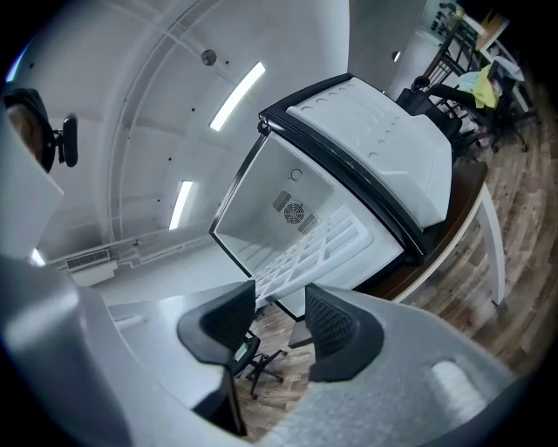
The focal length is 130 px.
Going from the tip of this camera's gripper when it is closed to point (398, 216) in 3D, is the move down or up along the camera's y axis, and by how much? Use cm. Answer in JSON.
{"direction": "up", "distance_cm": 5.6}

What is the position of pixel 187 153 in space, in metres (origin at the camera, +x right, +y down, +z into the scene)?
(-1.898, -1.357, 2.269)

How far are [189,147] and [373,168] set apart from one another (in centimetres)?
314.9

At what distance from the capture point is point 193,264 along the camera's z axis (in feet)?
10.374

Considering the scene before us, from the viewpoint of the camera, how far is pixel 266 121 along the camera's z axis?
247 millimetres

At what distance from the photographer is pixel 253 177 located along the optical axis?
368 mm

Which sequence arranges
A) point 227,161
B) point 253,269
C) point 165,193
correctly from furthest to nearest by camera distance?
point 227,161, point 165,193, point 253,269

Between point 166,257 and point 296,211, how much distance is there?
391.9cm

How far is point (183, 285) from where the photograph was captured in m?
2.630

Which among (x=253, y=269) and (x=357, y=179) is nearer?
(x=357, y=179)

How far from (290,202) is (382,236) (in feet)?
1.131

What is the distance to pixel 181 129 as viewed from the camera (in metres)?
1.812

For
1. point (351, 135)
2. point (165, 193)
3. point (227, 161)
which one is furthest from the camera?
point (227, 161)

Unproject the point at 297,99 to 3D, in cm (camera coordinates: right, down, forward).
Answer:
(4.4, -27.3, 23.9)

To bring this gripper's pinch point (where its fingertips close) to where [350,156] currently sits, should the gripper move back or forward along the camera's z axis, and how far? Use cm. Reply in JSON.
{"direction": "forward", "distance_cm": 9.3}

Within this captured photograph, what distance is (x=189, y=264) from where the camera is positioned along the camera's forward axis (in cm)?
309.4

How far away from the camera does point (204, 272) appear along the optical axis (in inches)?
126.71

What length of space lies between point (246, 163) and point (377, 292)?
462 millimetres

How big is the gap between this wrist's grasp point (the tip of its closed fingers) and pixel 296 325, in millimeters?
451

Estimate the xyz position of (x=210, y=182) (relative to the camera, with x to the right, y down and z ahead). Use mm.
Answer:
(-1906, -1010, 3379)

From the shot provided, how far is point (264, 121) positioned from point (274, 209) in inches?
13.71

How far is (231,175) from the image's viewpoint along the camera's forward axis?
3884 mm

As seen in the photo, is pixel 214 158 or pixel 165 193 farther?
pixel 214 158

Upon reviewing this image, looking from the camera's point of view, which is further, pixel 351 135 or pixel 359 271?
pixel 359 271

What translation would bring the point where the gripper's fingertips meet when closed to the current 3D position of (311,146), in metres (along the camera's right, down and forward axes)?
(0.068, -0.186, 0.115)

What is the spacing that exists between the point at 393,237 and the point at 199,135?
3205 millimetres

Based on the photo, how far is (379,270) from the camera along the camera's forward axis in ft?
0.806
